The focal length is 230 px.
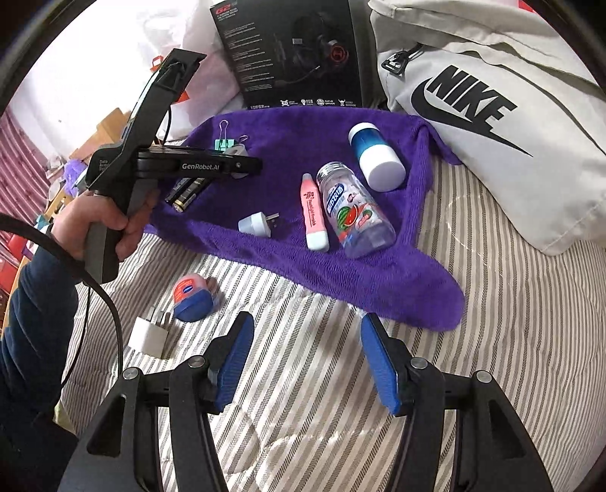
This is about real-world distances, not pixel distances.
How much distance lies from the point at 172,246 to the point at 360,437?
0.816 ft

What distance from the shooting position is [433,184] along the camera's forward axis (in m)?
0.197

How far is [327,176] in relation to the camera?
18.1cm

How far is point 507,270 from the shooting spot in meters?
0.139

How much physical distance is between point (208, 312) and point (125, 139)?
0.490 feet

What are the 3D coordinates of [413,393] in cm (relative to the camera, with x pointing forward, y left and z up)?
(6.3, -3.6, -4.6)

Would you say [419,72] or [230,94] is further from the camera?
[230,94]

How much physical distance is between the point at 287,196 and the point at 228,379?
6.97 inches

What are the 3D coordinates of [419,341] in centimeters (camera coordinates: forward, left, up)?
(13.3, -7.3, -5.5)

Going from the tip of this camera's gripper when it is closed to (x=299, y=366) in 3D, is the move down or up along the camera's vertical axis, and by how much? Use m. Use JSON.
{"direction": "down", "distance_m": 0.036}

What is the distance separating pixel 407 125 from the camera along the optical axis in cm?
20.5

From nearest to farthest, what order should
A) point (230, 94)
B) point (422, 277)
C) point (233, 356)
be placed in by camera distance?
point (233, 356)
point (422, 277)
point (230, 94)

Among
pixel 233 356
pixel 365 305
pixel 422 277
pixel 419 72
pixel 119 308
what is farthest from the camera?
pixel 119 308

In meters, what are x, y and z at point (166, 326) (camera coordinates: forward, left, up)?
(0.178, 0.128, -0.062)

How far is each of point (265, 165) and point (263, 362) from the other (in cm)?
20.9

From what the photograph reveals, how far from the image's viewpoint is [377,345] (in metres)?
0.091

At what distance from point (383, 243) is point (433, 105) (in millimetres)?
164

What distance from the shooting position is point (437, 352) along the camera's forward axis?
12.6cm

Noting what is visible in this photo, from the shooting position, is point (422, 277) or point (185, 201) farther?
point (185, 201)

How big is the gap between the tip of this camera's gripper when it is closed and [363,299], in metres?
0.038

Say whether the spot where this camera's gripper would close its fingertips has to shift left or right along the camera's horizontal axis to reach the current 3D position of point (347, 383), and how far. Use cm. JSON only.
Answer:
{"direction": "right", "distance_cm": 2.4}

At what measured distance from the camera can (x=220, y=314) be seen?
17.4 cm

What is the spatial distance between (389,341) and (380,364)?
11 mm

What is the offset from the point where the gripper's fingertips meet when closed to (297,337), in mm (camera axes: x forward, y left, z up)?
(24, 8, -18)

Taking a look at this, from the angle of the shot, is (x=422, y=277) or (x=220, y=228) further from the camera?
(x=220, y=228)

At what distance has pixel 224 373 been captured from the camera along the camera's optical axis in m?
0.072

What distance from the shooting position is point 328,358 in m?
0.142
